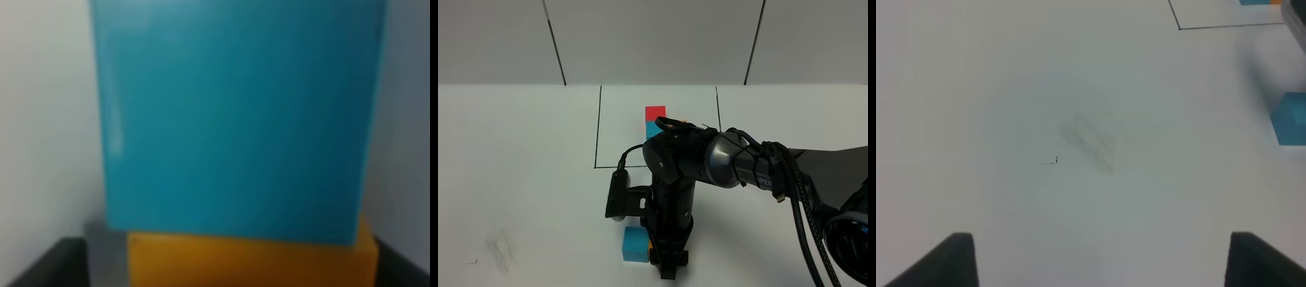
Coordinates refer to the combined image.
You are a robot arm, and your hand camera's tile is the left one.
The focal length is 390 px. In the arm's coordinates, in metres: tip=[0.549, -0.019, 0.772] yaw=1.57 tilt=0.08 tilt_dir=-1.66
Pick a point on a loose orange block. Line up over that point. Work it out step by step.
Loose orange block: at (247, 279)
Where the gripper would land: (209, 247)
Offset right in the image ≈ 0.008 m
Offset up in the image ≈ 0.023 m (measured parallel to the ground, though from here the point appears below the landing spot)
Image right, in the arm's axes = (cos(yaw), sin(yaw)) = (cos(1.57), sin(1.57)) = (0.001, 1.000)
Image up, in the arm's axes = (-sin(yaw), cos(yaw)) = (-1.000, 0.001)
Move = offset right · image right + offset up · image up = 0.008 · (0.001, 1.000) + 0.023 · (-1.000, 0.001) = (-0.023, 0.008) m
Target = tip + move = (0.549, -0.019) + (-0.023, 0.008) = (0.526, -0.011) m
Distance to move = √((-0.023)² + 0.008²) = 0.024 m
Lined up already (within 0.02 m)? 0.024 ≥ 0.02, so no
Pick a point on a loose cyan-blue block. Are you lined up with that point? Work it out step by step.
Loose cyan-blue block: at (235, 101)
Where the gripper would land: (209, 247)
Offset right in the image ≈ 0.004 m
Offset up in the image ≈ 0.057 m
Image right, in the arm's axes = (cos(yaw), sin(yaw)) = (cos(1.57), sin(1.57)) = (0.001, 1.000)
Image up, in the arm's axes = (-sin(yaw), cos(yaw)) = (-1.000, 0.001)
Move = offset right · image right + offset up · image up = 0.004 · (0.001, 1.000) + 0.057 · (-1.000, 0.001) = (-0.057, 0.004) m
Target = tip + move = (0.549, -0.019) + (-0.057, 0.004) = (0.492, -0.015) m
Distance to move = √((-0.057)² + 0.004²) = 0.057 m
Lined up (within 0.02 m)? 0.057 ≥ 0.02, so no
